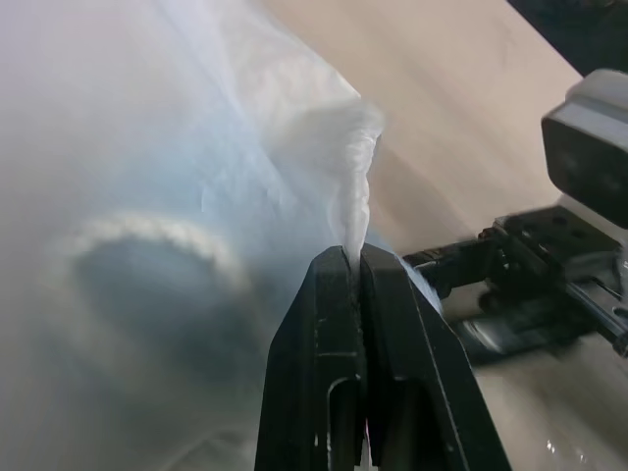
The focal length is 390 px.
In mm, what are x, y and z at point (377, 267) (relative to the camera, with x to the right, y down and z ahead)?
(12, 6, 77)

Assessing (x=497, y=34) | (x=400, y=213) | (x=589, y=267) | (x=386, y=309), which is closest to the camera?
(x=386, y=309)

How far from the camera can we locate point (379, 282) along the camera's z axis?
7.2 cm

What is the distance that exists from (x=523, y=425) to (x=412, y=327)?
16.0cm

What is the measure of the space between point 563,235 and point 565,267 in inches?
0.78

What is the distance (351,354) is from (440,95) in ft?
0.931

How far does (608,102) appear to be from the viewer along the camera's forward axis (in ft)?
0.413

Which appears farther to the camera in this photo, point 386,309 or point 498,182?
point 498,182

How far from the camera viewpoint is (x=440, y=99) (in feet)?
0.966

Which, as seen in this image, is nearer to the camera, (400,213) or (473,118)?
(400,213)

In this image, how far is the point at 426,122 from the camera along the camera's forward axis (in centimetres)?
26.9

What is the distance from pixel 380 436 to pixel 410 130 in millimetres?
223

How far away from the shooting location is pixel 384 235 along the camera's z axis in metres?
0.192

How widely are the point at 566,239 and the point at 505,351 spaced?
50 mm

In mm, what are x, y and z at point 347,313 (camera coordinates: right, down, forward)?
(6, 13, 66)

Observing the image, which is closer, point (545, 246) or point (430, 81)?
point (545, 246)

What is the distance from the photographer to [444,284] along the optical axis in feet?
0.559

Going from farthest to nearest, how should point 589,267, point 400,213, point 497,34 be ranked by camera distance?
point 497,34, point 400,213, point 589,267

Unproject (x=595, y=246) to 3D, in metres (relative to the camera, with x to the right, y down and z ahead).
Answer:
(0.107, 0.004, 0.148)

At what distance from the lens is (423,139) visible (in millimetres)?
255

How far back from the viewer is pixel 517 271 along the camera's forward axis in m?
0.163

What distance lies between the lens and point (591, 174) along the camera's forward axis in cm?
13.7
